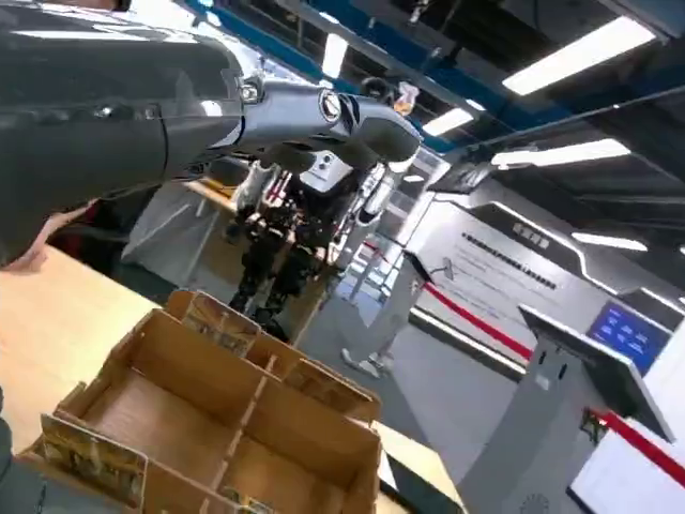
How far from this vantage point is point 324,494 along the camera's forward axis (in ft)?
1.019

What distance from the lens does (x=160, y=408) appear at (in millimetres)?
298

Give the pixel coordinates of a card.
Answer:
(94, 459)

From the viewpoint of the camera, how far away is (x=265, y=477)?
0.967ft

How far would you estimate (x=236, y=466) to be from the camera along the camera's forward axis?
288 mm

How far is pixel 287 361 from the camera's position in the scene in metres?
0.332

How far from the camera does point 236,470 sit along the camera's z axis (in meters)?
0.285

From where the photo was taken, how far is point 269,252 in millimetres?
2183

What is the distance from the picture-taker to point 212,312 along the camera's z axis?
30.7cm
